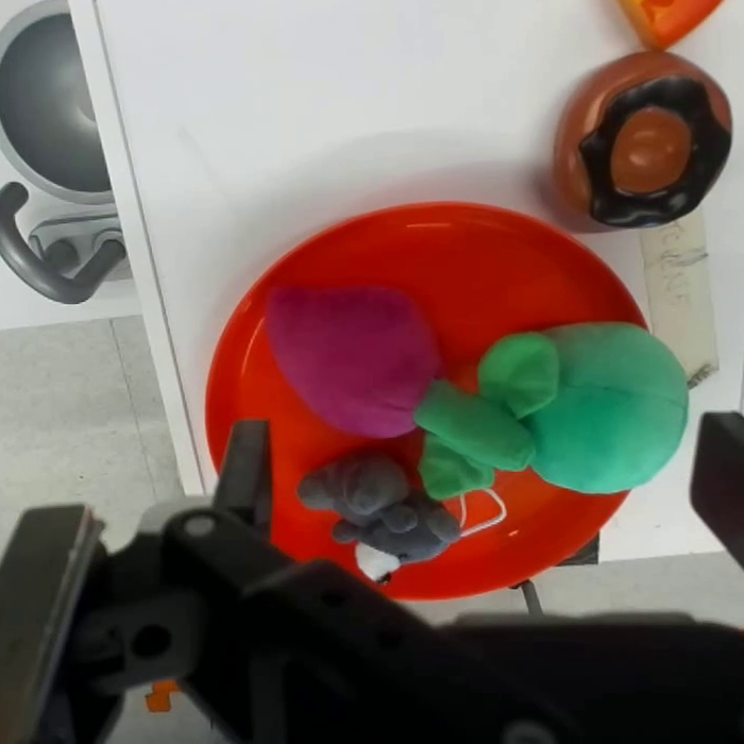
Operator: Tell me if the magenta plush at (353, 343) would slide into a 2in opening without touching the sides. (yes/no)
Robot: No.
